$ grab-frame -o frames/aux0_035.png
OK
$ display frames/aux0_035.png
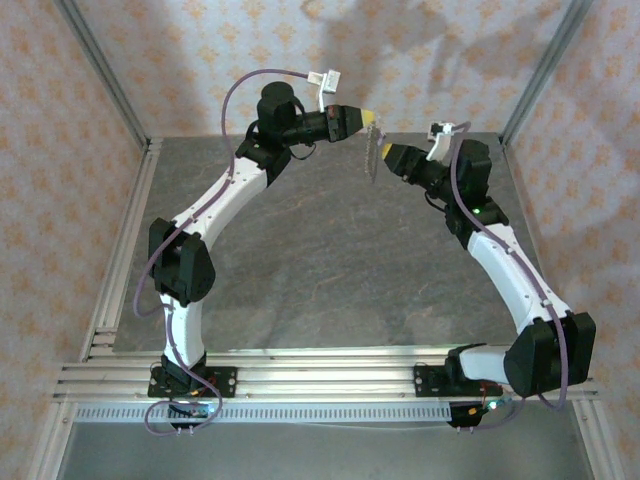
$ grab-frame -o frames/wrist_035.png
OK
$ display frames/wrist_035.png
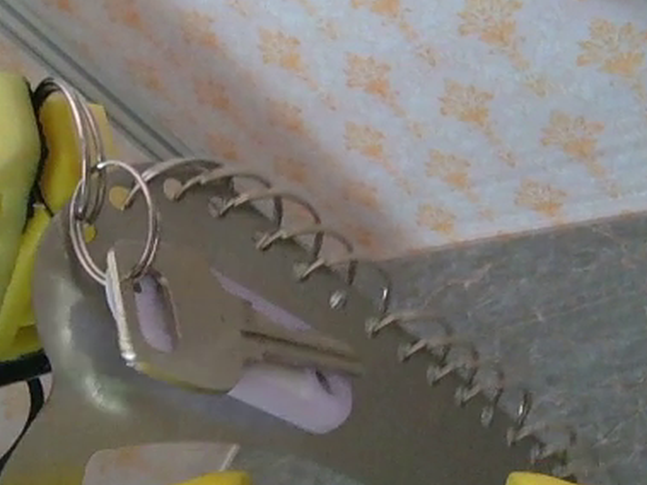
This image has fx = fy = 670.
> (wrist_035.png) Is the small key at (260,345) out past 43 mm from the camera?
Yes
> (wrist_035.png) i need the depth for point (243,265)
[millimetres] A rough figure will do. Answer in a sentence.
Looking through the camera, point (243,265) is about 110 mm away.
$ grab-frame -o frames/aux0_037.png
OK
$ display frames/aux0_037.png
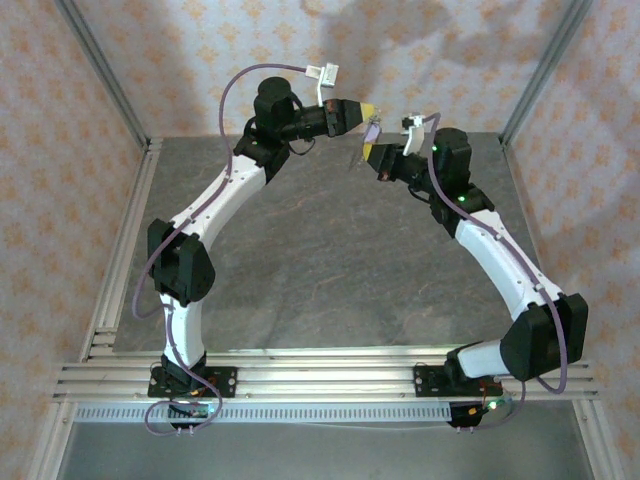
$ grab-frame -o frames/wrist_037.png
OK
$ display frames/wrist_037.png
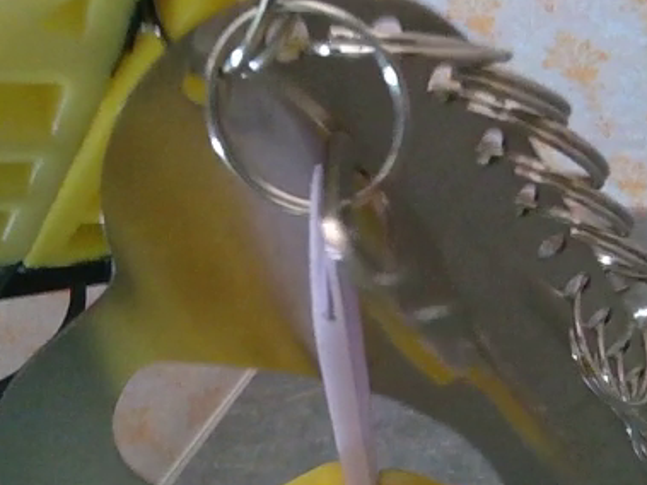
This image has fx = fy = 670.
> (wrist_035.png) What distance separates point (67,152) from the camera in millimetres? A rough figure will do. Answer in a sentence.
Point (67,152) has a depth from the camera of 109 mm.
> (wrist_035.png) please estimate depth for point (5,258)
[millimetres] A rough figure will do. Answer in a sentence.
By my estimate, point (5,258) is 120 mm from the camera.
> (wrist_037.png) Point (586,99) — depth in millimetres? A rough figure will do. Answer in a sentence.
From where the picture was taken, point (586,99) is about 540 mm away.
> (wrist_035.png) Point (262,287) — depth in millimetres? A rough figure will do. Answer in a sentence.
Point (262,287) appears at a camera distance of 112 mm.
